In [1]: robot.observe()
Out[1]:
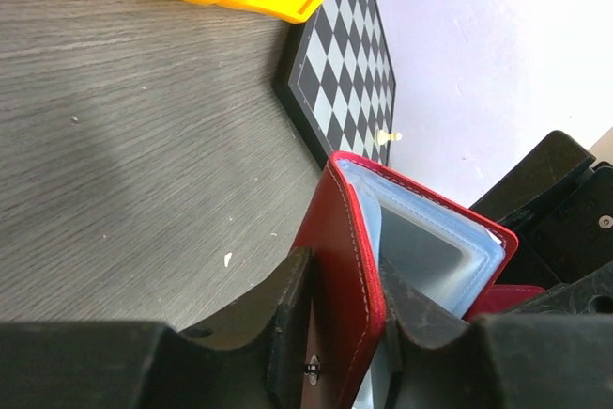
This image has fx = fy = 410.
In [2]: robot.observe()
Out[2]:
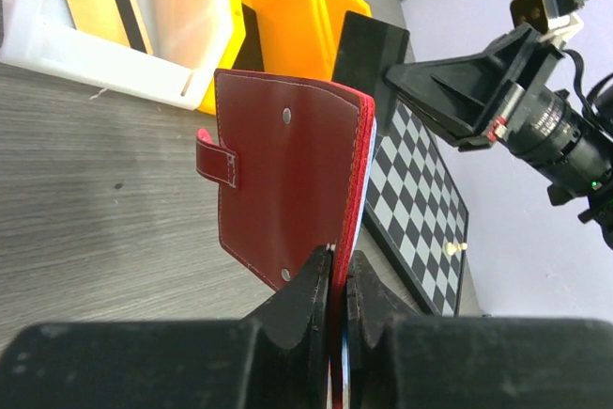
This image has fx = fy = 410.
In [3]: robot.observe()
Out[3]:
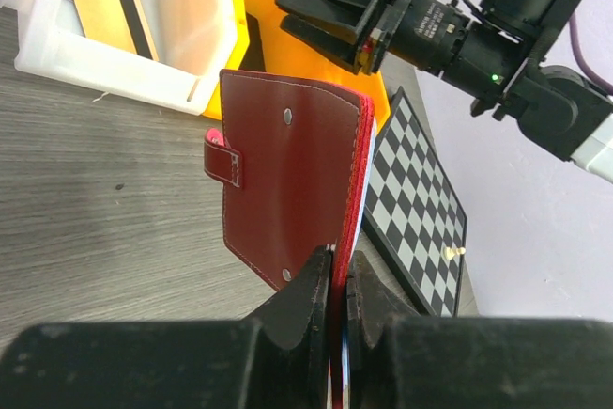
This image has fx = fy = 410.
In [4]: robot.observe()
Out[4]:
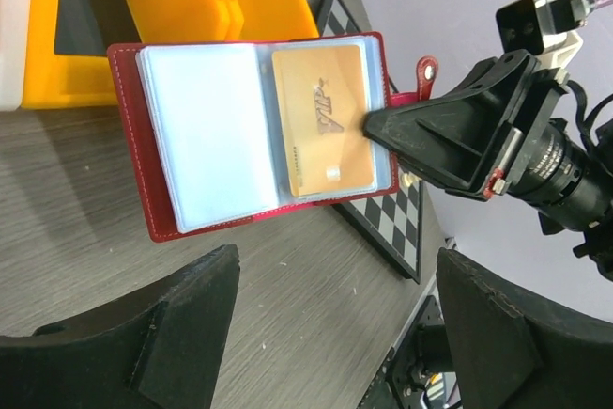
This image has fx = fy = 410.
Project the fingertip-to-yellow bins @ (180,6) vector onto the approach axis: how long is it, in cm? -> 20.3cm
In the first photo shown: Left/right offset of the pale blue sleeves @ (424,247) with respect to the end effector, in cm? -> 3.2cm to the right
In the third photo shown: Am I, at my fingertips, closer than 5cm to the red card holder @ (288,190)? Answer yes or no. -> yes
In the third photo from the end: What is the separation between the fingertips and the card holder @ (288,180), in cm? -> 3.4cm
